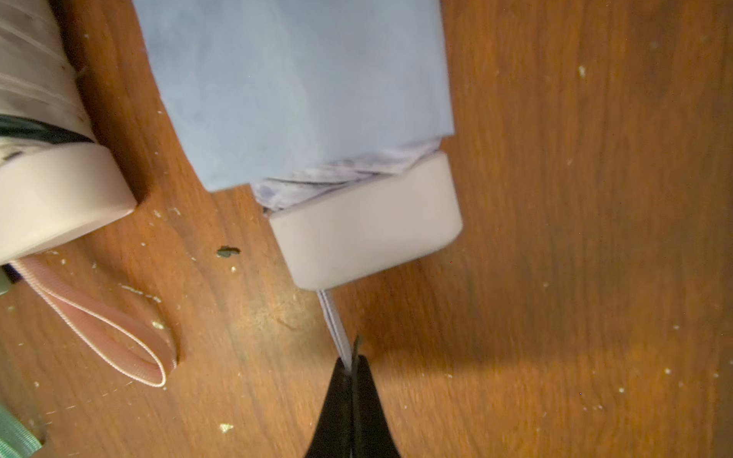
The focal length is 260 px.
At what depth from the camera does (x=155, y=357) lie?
0.345 feet

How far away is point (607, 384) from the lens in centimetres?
10.6

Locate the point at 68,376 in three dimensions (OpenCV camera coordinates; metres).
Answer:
(-0.144, 0.067, 0.120)

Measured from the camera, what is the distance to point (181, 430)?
0.12 metres

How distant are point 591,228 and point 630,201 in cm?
1.4

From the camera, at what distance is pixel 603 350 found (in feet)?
0.34

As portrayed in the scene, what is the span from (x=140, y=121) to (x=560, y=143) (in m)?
0.15

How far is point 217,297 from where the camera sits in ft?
0.35

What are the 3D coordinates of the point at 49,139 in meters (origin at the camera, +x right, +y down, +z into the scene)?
(-0.098, -0.026, 0.075)

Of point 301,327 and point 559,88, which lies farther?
point 301,327

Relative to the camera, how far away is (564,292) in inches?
3.89

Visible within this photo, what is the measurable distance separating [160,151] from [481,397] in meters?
0.16

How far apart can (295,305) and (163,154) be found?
7.3 centimetres

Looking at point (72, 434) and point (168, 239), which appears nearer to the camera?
point (168, 239)

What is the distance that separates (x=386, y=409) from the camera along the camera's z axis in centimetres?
11.3

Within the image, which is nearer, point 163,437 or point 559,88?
point 559,88

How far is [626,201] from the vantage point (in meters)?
0.09
